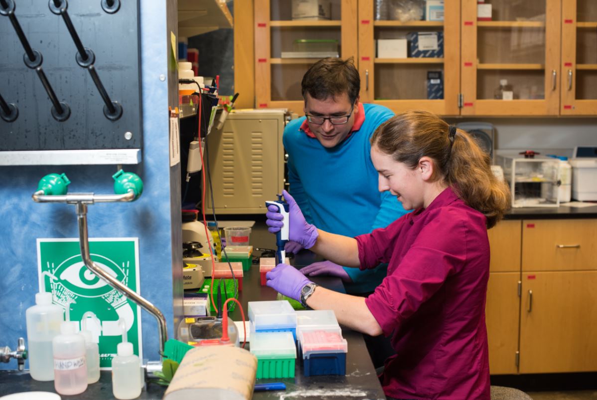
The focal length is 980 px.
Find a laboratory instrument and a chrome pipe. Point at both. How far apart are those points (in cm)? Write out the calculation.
Laboratory instrument: at (284, 228), depth ≈ 239.2 cm
Chrome pipe: at (112, 279), depth ≈ 182.3 cm
Offset across the image ≈ 32.2 cm
Depth offset = 239.2 - 182.3 = 56.9 cm
Distance = √(offset across the image² + depth offset²) = √(32.2² + 56.9²) = 65.4 cm
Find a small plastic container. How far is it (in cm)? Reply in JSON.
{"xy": [42, 335], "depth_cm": 188.7}
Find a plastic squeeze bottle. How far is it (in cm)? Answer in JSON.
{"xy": [70, 359], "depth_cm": 180.4}
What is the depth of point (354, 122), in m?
2.86
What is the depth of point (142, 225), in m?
1.91
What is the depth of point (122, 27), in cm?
184.1
